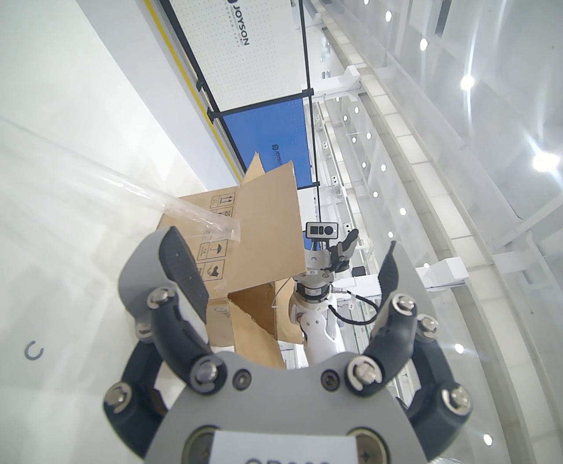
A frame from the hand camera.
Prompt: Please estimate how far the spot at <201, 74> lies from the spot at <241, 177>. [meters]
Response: The distance is about 1.383 meters.

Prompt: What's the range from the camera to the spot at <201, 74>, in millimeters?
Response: Roughly 2012 millimeters.

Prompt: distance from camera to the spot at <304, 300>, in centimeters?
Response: It's about 39.0 centimeters away.

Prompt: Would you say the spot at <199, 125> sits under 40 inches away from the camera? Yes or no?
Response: no

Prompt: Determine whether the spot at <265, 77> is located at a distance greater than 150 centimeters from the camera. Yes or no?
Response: yes

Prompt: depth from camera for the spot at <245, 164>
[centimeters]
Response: The depth is 303.3 centimeters.

